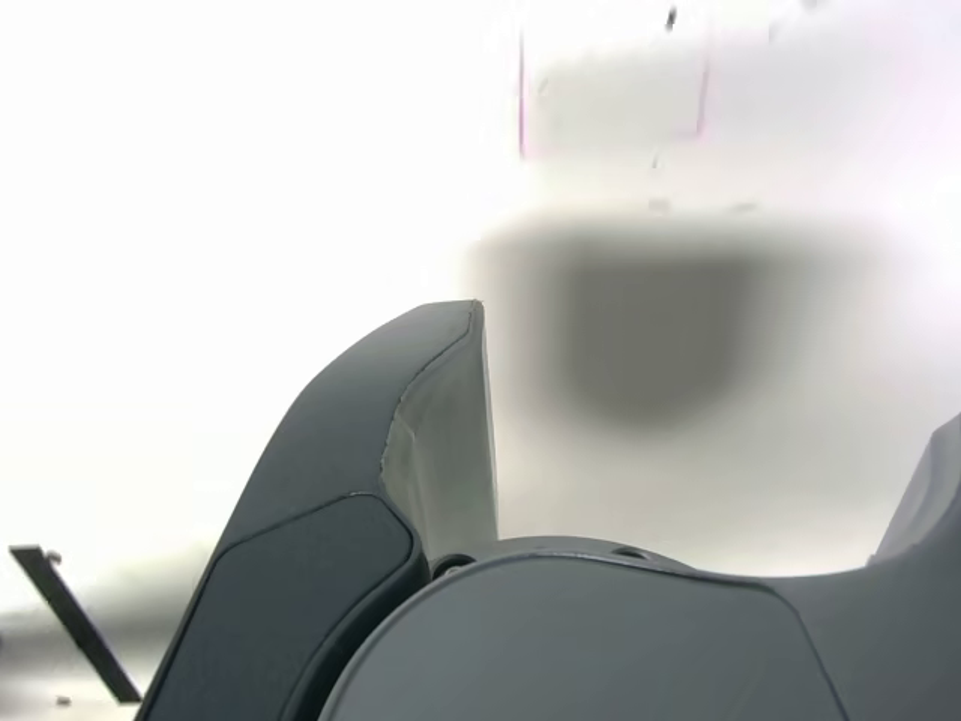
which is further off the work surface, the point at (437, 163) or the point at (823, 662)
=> It's the point at (823, 662).
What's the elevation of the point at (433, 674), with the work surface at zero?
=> It's 0.19 m up.
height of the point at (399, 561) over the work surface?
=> It's 0.18 m up.
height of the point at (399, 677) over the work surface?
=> Its height is 0.19 m.
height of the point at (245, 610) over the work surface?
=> Its height is 0.18 m.
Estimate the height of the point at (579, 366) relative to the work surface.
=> Its height is 0.00 m.
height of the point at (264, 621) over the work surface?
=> It's 0.18 m up.
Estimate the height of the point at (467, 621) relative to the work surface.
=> Its height is 0.18 m.
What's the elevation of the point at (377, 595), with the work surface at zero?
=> It's 0.18 m up.
